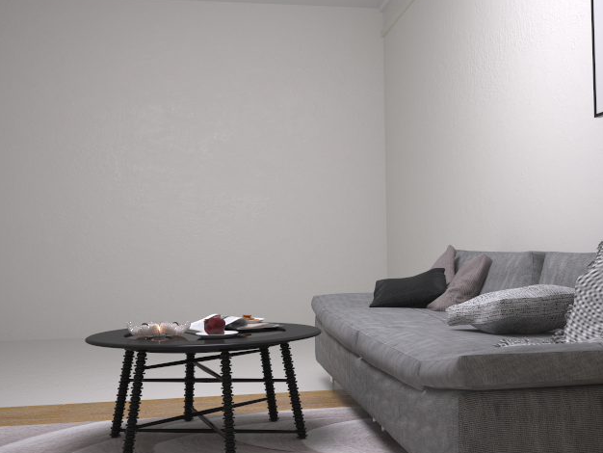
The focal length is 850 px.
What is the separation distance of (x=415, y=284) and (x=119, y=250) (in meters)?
4.37

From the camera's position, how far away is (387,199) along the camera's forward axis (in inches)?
333

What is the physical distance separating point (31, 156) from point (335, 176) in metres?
2.85

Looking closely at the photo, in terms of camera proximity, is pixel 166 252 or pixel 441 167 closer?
pixel 441 167

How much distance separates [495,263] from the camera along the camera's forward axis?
14.0 feet

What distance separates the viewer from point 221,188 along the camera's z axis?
8.36 meters

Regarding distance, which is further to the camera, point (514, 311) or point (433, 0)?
point (433, 0)

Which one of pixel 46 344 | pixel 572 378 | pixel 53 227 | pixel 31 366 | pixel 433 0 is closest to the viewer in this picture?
pixel 572 378

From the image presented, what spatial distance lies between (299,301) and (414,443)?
5.77 metres

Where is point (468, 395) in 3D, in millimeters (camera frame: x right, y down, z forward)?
(438, 443, 2215)

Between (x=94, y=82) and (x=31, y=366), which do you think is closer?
(x=31, y=366)

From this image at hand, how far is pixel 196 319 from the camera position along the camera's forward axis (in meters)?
8.30

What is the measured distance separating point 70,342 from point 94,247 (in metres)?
0.94

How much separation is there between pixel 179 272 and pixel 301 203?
4.40ft

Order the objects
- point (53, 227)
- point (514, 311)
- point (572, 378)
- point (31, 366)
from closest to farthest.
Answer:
point (572, 378) < point (514, 311) < point (31, 366) < point (53, 227)

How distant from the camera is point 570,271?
11.1 feet

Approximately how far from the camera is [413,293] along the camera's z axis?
176 inches

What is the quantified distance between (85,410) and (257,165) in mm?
4352

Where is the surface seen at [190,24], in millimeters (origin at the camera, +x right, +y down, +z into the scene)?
(-1072, -1957, 8372)

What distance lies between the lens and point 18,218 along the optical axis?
8154 mm

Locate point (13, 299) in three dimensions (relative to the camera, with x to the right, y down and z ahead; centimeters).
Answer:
(-262, 66, 812)

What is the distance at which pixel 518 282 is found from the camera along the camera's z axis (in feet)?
12.7

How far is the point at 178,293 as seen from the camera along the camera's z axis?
326 inches
